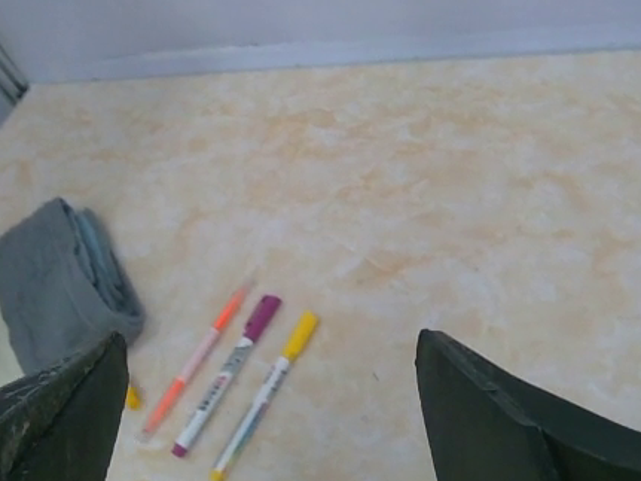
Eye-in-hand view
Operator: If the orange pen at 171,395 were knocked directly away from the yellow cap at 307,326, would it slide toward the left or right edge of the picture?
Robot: left
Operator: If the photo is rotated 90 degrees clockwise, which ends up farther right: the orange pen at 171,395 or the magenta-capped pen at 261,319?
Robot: the magenta-capped pen
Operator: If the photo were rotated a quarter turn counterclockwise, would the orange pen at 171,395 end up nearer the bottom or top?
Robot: bottom
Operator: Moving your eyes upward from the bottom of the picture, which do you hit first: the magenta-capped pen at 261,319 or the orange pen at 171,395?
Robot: the orange pen
